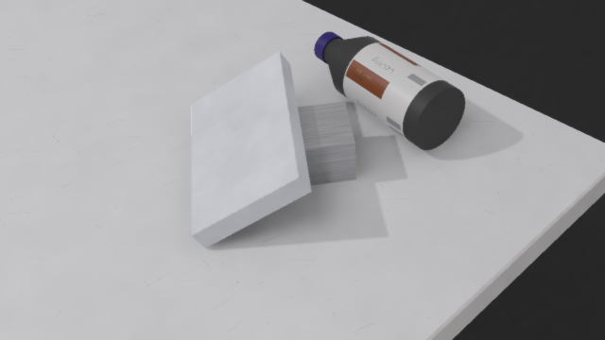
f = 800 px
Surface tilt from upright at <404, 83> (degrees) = 65
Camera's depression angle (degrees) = 42
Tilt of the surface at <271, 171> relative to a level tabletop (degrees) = 28
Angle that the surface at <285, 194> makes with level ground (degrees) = 90
